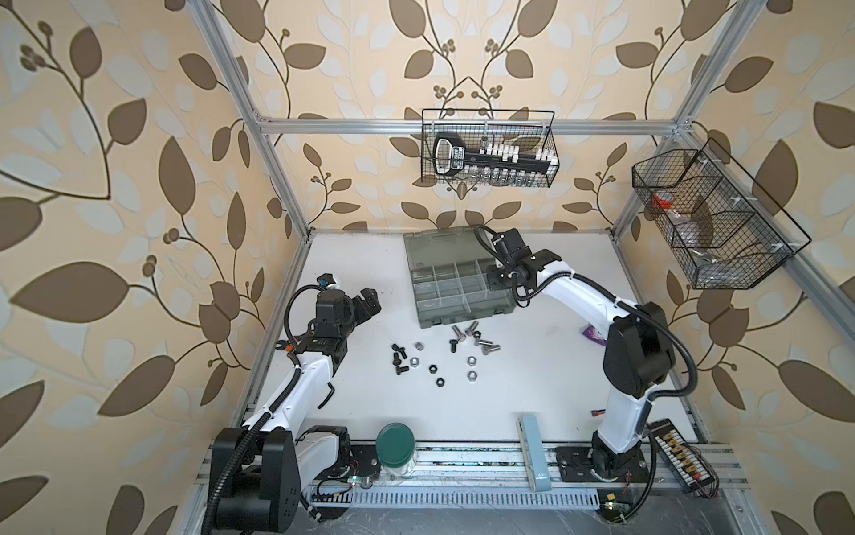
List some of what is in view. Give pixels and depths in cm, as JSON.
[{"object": "socket set rail", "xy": [488, 164], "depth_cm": 85.8}, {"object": "green lid glass jar", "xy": [395, 444], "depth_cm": 68.6}]
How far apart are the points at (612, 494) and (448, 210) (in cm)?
91.2
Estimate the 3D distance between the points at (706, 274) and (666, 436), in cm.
40.2
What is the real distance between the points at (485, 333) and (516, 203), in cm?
49.2
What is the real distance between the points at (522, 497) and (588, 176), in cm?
92.8
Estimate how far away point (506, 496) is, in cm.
71.9
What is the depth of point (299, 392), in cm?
50.4
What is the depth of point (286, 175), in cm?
108.6
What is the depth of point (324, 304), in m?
0.646
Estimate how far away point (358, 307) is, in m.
0.777
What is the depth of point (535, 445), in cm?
73.3
